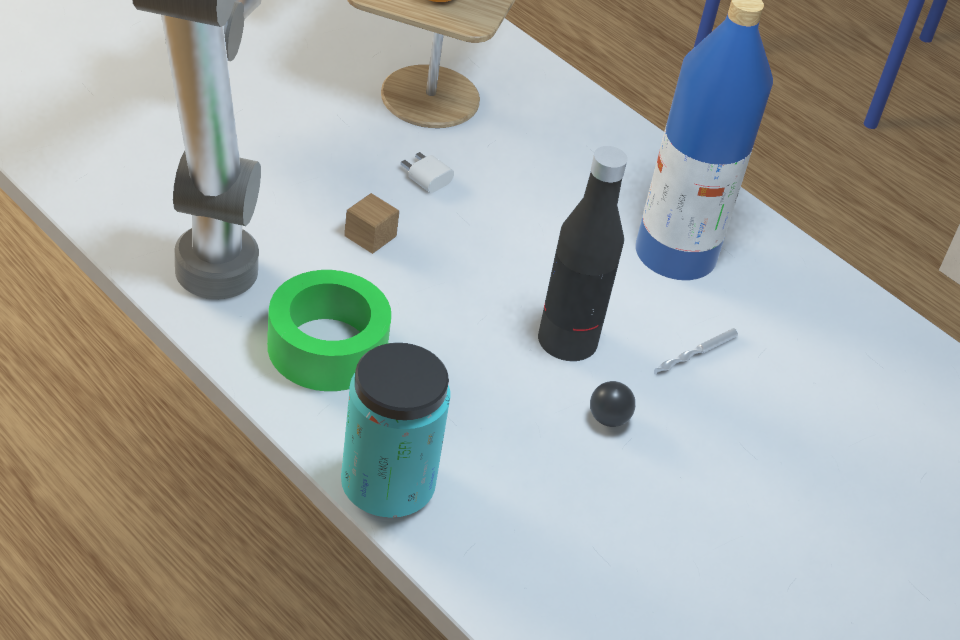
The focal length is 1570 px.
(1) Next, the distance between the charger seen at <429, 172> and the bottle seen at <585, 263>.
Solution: Approx. 0.30 meters.
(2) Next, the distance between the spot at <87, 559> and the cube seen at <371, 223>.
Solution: Approx. 0.86 meters.
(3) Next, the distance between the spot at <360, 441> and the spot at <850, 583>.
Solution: Approx. 0.45 meters.
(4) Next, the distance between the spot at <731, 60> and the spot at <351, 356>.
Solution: Approx. 0.45 meters.
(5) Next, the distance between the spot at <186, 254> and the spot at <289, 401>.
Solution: Approx. 0.19 meters.
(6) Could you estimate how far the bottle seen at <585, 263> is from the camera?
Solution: Approx. 1.43 meters.
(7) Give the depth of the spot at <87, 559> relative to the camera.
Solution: Approx. 2.17 meters.
